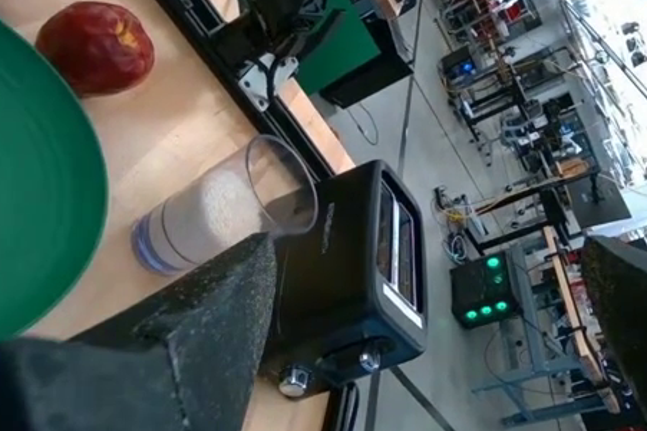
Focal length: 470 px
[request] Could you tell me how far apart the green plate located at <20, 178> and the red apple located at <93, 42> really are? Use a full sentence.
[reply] As the crow flies, the green plate located at <20, 178> to the red apple located at <93, 42> is 11.3 cm.
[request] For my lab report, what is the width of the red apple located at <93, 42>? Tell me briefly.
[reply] The red apple located at <93, 42> measures 7.3 cm across.
